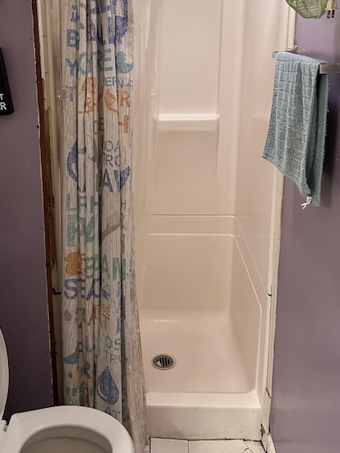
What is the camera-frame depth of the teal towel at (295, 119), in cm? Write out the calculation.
Opposite edges: (318, 59), (306, 202)
Real size parallel to the image plane ≈ 36.3 cm
Size in pixels = √((318 - 306)² + (202 - 59)²) = 144 px
Focal length ≈ 510 px
Distance from the camera = focal length · real size / size in pixels = 510 · 36.3 / 144 = 128.6 cm
